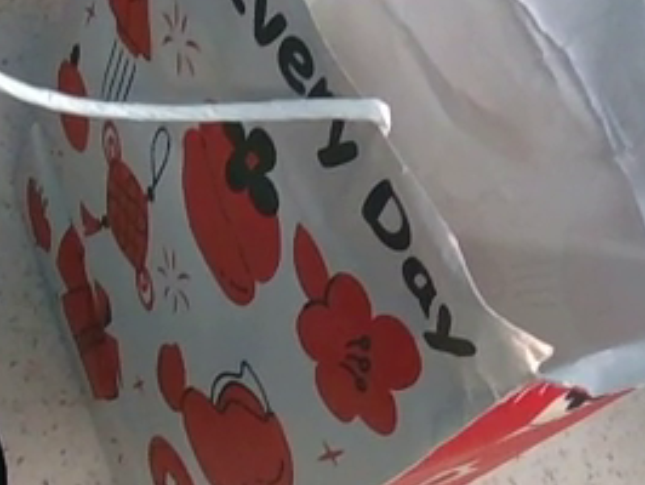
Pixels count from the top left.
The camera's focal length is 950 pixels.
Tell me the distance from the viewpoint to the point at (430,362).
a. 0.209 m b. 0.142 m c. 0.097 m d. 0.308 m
a
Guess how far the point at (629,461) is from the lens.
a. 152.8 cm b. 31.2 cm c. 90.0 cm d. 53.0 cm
d
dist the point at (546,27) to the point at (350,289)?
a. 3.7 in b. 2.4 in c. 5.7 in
c
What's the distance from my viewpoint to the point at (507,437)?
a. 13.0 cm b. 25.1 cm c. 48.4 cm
b
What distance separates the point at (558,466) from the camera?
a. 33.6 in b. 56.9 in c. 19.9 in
c
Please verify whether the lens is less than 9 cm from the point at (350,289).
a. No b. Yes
a
